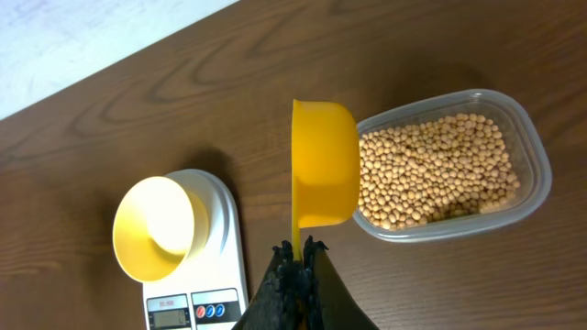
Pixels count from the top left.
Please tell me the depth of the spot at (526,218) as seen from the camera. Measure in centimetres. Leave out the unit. 28
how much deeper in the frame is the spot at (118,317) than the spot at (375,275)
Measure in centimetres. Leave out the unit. 11
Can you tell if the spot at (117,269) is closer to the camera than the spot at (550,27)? No
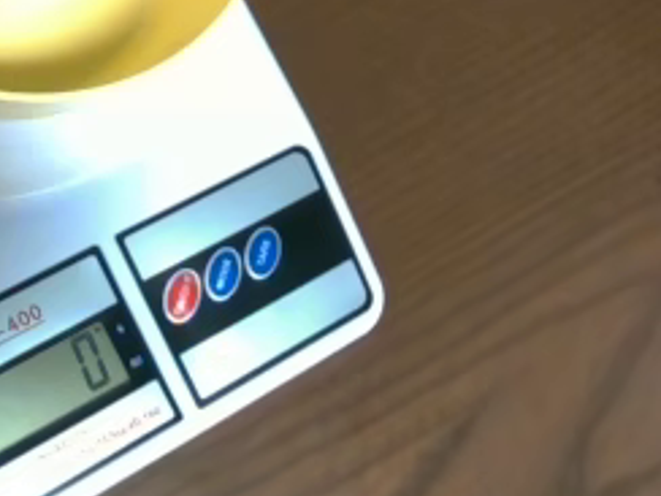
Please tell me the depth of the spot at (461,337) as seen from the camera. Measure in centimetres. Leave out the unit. 31
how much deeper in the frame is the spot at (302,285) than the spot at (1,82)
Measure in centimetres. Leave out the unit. 6
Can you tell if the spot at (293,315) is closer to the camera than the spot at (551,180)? Yes
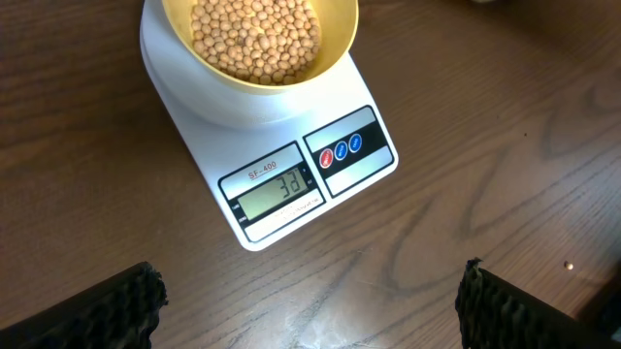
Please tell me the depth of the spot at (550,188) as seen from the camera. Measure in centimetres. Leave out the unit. 34
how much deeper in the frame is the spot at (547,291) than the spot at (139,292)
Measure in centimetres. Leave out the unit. 24
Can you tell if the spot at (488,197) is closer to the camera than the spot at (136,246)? No
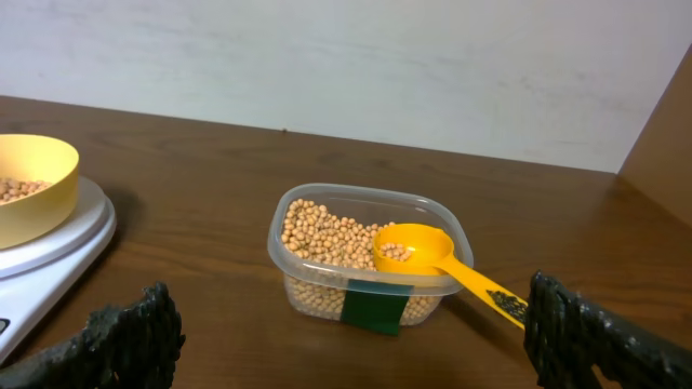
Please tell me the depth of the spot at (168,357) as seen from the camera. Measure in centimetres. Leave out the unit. 9
